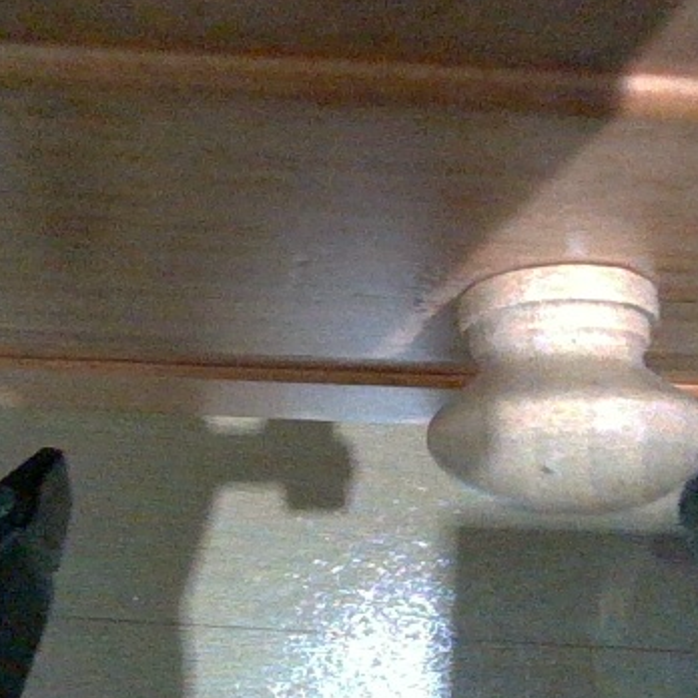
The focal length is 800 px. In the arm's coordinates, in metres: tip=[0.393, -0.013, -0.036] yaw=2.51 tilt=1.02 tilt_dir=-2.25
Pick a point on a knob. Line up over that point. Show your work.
Knob: at (572, 392)
Spot straight below the gripper: (252, 684)
Gap right in the picture ≈ 0.016 m
Gap up in the picture ≈ 0.003 m
Picture right, in the arm's axes = (cos(yaw), sin(yaw)) = (cos(2.51), sin(2.51)) = (-0.807, 0.590)
Picture up, in the arm's axes = (-sin(yaw), cos(yaw)) = (-0.590, -0.807)
Move = gap right × picture right + gap up × picture up = 0.016 × (-0.807, 0.590) + 0.003 × (-0.590, -0.807) = (-0.015, 0.007) m
Goal = tip + move = (0.393, -0.013) + (-0.015, 0.007) = (0.378, -0.006) m
Distance to move = √((-0.015)² + 0.007²) = 0.017 m
Lined up before the move (within 0.02 m)? 0.017 < 0.02, so yes
